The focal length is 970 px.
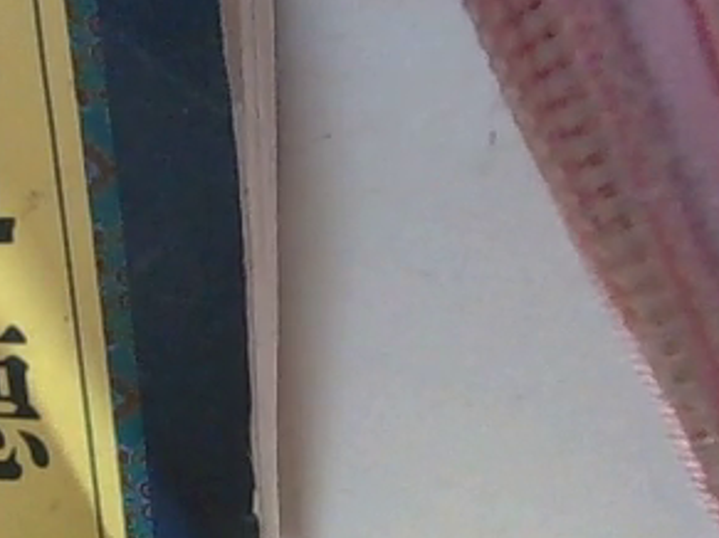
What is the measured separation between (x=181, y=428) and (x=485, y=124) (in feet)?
0.119

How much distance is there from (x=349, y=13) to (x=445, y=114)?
0.012m

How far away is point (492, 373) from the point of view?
0.089 meters

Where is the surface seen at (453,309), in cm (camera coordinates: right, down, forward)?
(0.8, 0.4, 8.8)

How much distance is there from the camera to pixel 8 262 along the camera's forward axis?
7.8 centimetres

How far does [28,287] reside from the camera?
78mm

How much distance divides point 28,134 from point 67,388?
0.021m

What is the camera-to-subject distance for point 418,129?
0.085 metres

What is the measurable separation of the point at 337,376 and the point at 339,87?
0.085ft

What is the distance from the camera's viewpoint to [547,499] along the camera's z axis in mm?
91

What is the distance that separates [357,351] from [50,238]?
2.9cm

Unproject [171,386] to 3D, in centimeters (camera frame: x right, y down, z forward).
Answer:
(-1.6, 1.0, 8.0)

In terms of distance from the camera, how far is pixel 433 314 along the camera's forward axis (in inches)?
3.47

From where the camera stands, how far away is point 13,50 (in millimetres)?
74

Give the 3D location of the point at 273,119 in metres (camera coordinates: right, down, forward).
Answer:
(-0.007, -0.012, 0.083)

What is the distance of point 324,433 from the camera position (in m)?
0.091

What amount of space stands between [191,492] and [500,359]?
3.0 cm

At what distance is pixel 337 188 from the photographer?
8.7 centimetres
